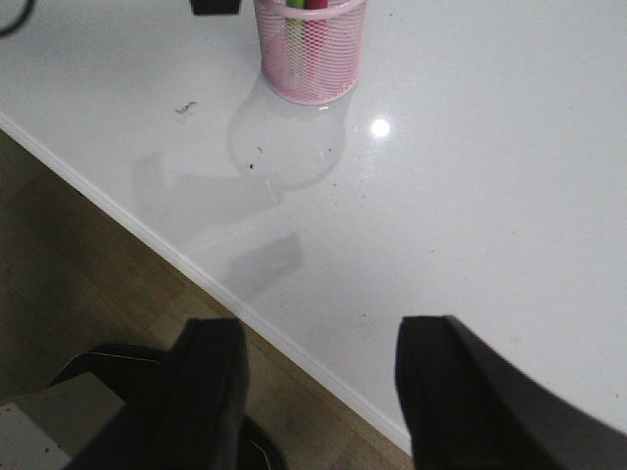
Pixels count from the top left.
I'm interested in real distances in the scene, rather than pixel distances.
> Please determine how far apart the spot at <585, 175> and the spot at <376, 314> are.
About 19.3 centimeters.
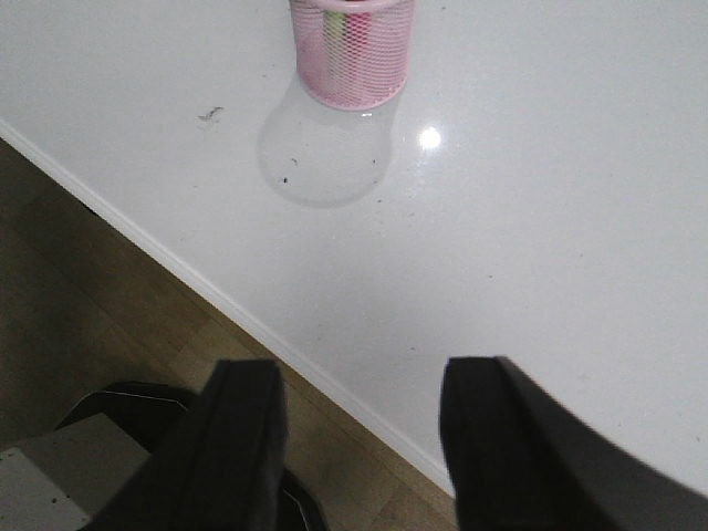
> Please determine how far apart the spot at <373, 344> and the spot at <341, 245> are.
About 6.8 centimeters.
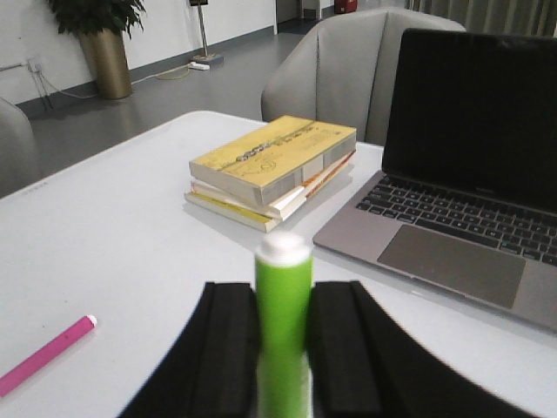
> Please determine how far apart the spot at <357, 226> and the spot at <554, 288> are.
About 21.3 centimeters.
